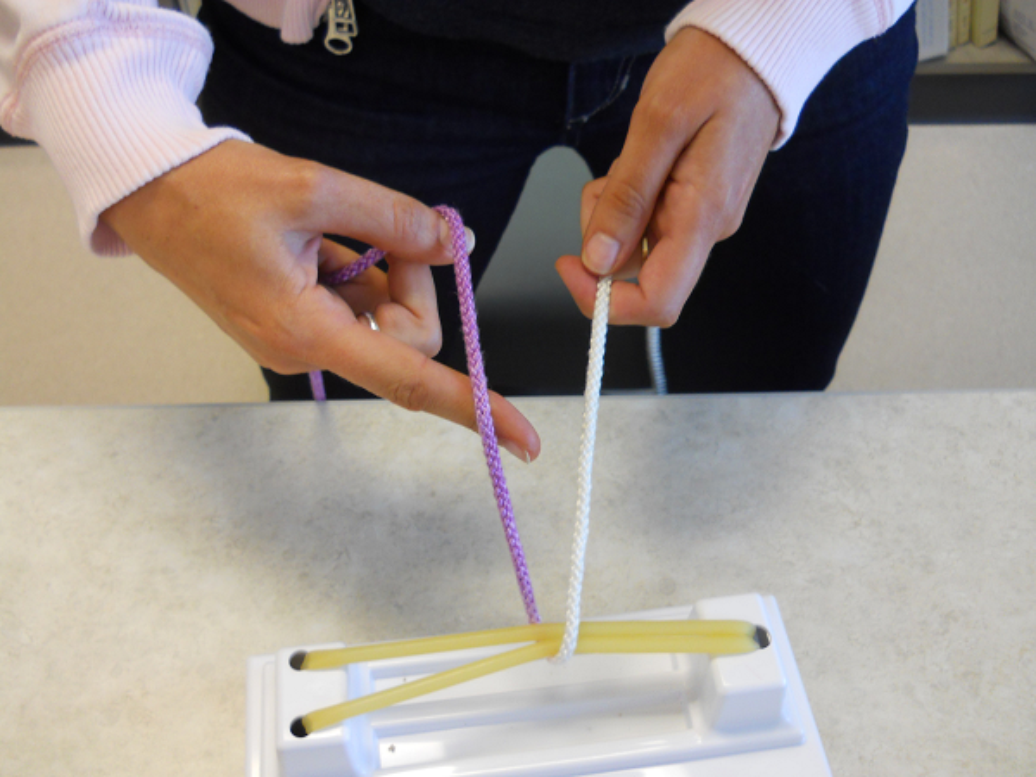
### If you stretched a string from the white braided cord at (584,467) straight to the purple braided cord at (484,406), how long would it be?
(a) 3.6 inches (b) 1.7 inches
(b) 1.7 inches

